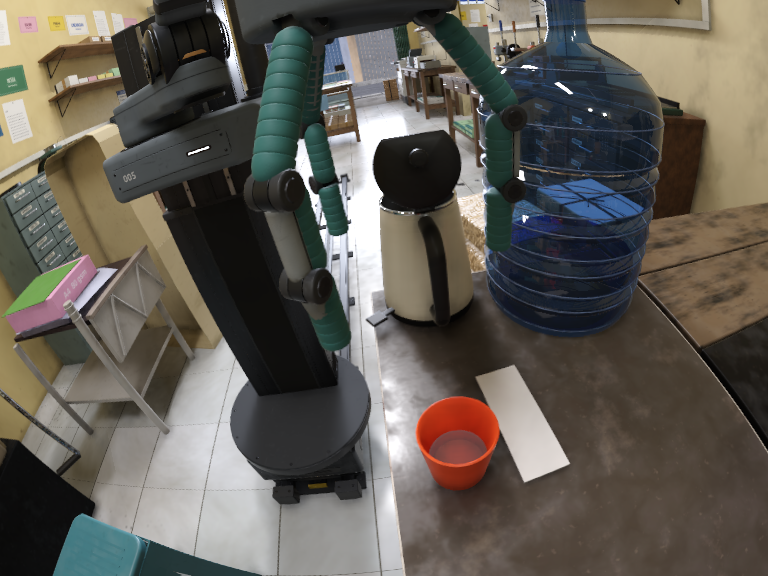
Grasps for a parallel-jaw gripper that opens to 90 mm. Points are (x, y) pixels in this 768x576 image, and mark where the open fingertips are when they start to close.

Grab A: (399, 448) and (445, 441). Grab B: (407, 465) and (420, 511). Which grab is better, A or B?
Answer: A

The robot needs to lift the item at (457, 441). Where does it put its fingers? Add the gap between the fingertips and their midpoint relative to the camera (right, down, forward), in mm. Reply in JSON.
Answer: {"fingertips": [[419, 464], [496, 461]], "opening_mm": 90, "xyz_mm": [85, 202, 386]}

